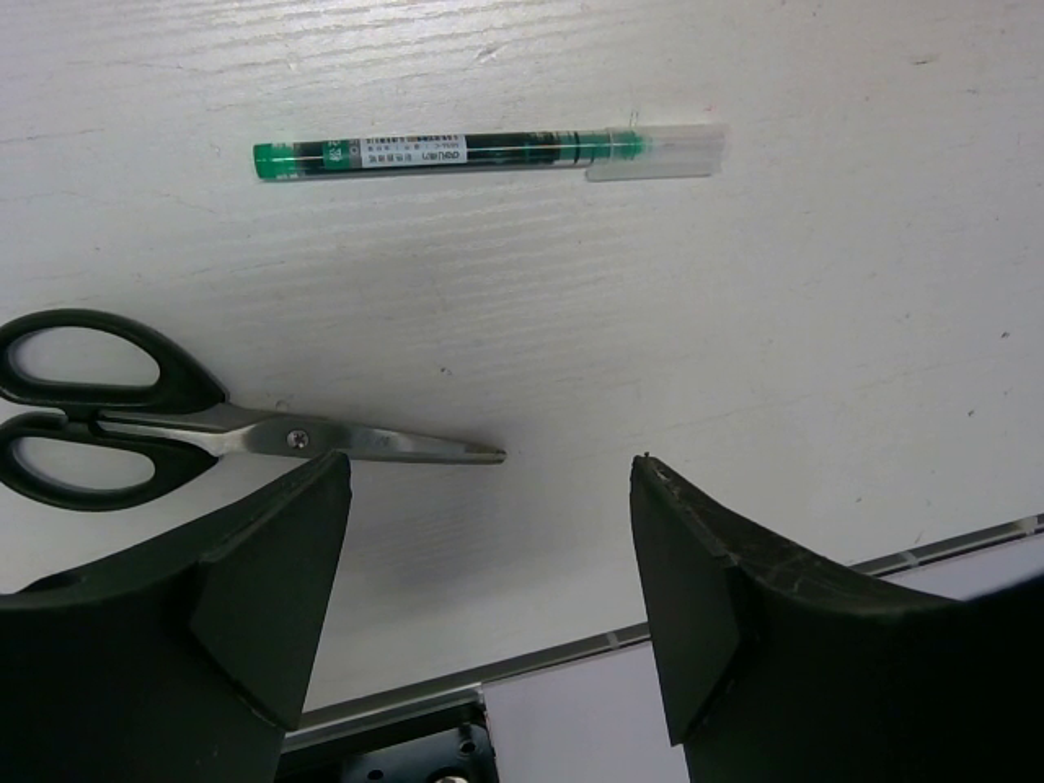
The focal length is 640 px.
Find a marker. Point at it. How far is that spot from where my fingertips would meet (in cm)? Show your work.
Where the fingertips would meet: pixel (486, 469), depth ≈ 14.9 cm
Marker: pixel (672, 150), depth ≈ 20.1 cm
Forward = object depth - fingertip depth = 20.1 - 14.9 = 5.2 cm
Right of the fingertips ≈ 5.7 cm
Down from the fingertips ≈ -9.5 cm
Total distance = √(forward² + right² + down²) = √(5.2² + 5.7² + (-9.5)²) = 12.2 cm
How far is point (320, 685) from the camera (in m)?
0.256
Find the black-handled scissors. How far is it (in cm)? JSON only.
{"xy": [180, 423], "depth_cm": 19.7}
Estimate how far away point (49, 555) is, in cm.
21.1
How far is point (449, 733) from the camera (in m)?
0.273
